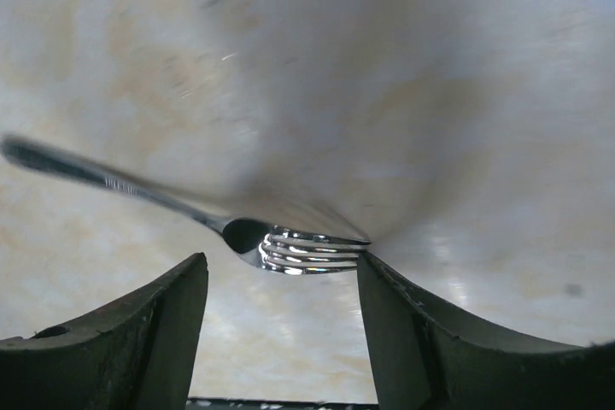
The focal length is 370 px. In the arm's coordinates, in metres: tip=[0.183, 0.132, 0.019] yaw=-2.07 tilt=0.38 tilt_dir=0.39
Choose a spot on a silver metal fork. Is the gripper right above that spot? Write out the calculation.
Silver metal fork: at (280, 249)
Where the gripper would land: (288, 244)
Offset right in the image ≈ -0.004 m
Offset up in the image ≈ -0.005 m
Image right, in the arm's axes = (cos(yaw), sin(yaw)) = (cos(-2.07), sin(-2.07)) = (-0.479, -0.878)
Image up, in the arm's axes = (-sin(yaw), cos(yaw)) = (0.878, -0.479)
Move = offset right × image right + offset up × image up = -0.004 × (-0.479, -0.878) + (-0.005) × (0.878, -0.479) = (-0.002, 0.006) m
New position = tip + move = (0.183, 0.132) + (-0.002, 0.006) = (0.181, 0.138) m
Distance to move = √((-0.002)² + 0.006²) = 0.006 m
Lined up (within 0.02 m)? 0.006 < 0.02, so yes
